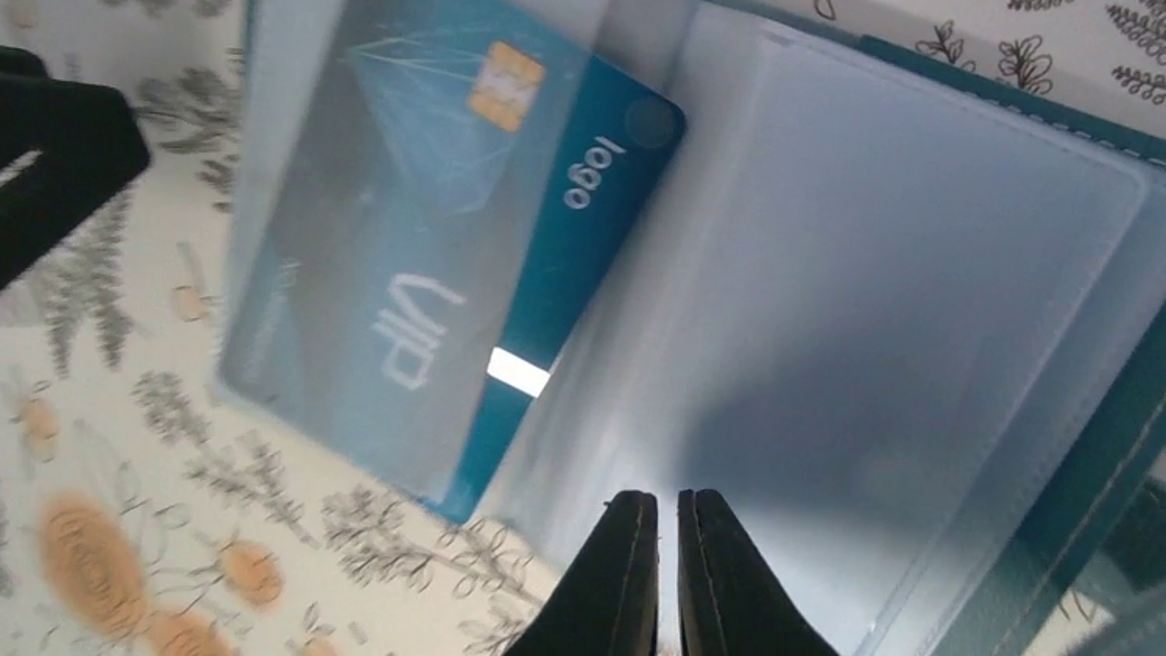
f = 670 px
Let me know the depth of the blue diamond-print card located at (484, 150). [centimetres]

10.0

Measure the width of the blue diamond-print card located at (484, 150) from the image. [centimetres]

5.3

